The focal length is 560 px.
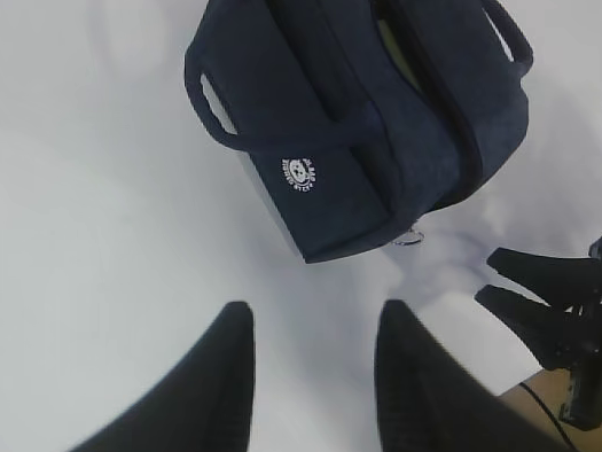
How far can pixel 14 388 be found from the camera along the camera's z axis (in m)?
0.434

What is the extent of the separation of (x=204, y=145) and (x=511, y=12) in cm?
38.5

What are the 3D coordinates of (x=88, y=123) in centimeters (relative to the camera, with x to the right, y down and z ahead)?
(-18.1, -8.8, 48.1)

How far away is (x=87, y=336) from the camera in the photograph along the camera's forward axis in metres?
0.453

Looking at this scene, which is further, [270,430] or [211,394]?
[270,430]

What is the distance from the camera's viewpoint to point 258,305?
1.619 ft

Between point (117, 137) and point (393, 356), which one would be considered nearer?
point (393, 356)

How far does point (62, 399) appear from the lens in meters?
0.441

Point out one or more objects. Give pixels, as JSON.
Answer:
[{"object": "round logo", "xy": [301, 176]}]

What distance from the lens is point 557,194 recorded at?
0.599 m

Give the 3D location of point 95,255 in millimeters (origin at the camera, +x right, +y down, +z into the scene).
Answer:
(-167, 23, 465)

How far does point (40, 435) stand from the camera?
1.422ft

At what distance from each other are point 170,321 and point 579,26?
22.16 inches

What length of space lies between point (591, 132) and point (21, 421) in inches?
24.28

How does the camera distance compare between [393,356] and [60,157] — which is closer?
[393,356]

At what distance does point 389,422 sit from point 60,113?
0.448 meters

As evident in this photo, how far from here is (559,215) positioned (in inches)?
23.42

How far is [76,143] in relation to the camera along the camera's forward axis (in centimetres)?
47.5
